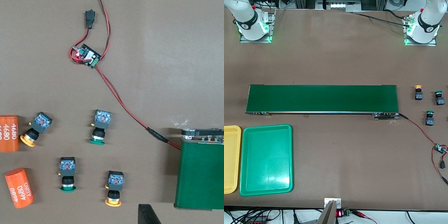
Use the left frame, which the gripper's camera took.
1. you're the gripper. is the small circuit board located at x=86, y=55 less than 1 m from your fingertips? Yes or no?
Yes
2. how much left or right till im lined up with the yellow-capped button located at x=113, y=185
About 7.9 cm to the right, I think.
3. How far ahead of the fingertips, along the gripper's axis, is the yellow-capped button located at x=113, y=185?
39.1 cm from the fingertips.
